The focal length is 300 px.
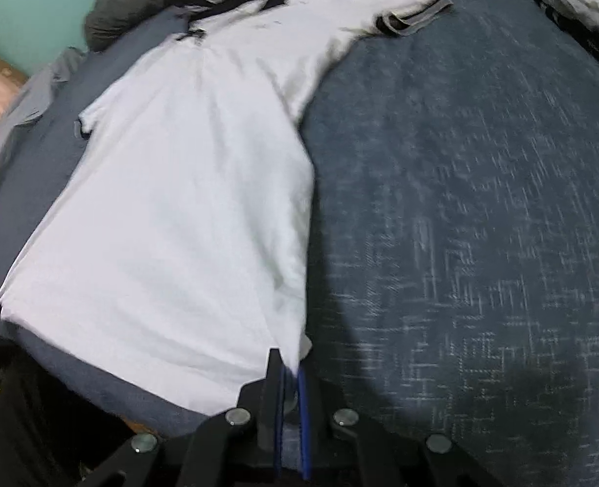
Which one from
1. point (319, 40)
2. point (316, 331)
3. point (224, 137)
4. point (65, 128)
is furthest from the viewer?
point (65, 128)

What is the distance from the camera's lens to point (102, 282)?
21.0cm

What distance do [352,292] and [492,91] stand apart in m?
0.212

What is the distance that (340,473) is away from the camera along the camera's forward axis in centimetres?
5.6

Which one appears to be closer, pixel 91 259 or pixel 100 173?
pixel 91 259

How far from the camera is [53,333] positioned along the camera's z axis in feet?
0.738

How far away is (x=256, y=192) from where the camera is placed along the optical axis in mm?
185

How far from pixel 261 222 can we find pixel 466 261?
114 millimetres

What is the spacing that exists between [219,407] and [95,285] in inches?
6.69

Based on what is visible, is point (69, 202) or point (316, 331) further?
point (69, 202)

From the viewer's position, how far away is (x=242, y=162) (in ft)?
0.679

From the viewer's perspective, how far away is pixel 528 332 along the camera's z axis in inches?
4.29

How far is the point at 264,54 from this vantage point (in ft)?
1.056

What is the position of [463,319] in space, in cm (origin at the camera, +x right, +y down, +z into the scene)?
(8.0, 3.5, 12.6)

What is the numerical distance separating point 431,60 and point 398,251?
0.219 metres

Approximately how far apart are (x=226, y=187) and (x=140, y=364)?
129 millimetres

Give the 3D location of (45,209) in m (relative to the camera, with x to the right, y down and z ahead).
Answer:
(-0.456, -0.080, 0.397)

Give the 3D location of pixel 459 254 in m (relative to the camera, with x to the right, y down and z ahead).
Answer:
(0.085, 0.004, 0.143)

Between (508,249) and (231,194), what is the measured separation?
16.9cm

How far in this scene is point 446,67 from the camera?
0.225 m

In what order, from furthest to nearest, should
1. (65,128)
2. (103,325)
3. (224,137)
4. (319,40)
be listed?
1. (65,128)
2. (319,40)
3. (224,137)
4. (103,325)

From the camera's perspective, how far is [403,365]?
0.128 meters

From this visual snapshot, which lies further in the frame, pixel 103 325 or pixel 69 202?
pixel 69 202
